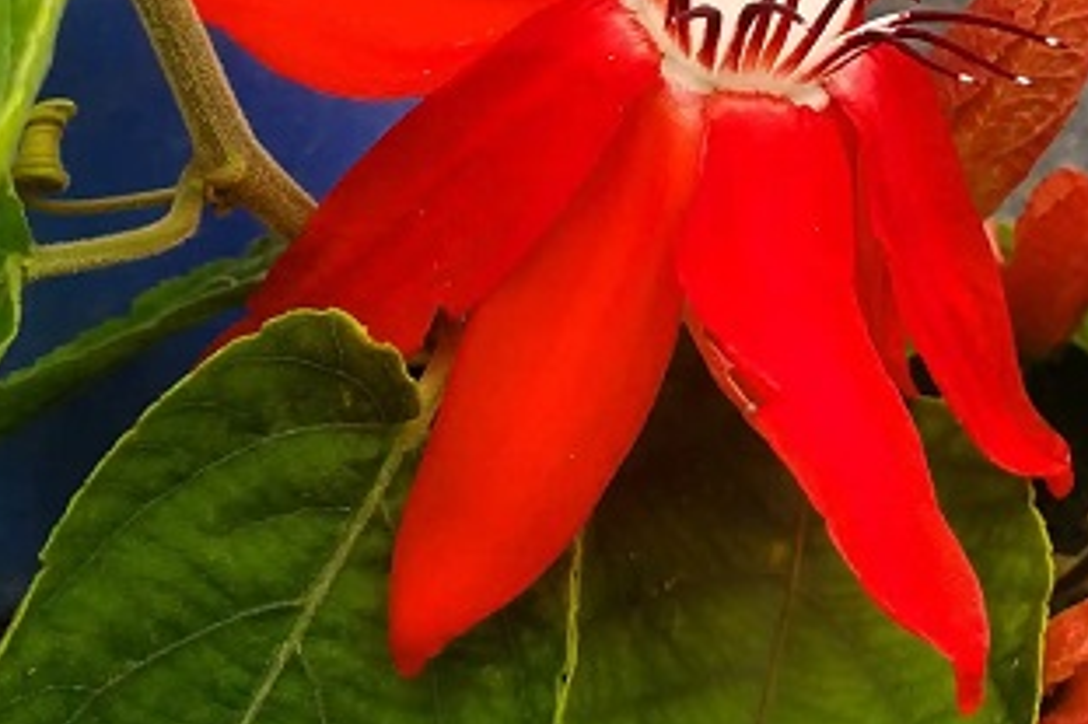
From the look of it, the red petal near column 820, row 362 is 283 millimetres from the camera.
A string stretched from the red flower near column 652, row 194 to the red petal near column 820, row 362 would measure 23 millimetres.
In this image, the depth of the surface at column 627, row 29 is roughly 308 millimetres.
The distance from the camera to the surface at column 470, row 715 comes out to 293 millimetres.
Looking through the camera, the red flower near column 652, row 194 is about 297 millimetres away.
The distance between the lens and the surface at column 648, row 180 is 298 millimetres.
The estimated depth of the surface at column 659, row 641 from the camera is 310 millimetres.
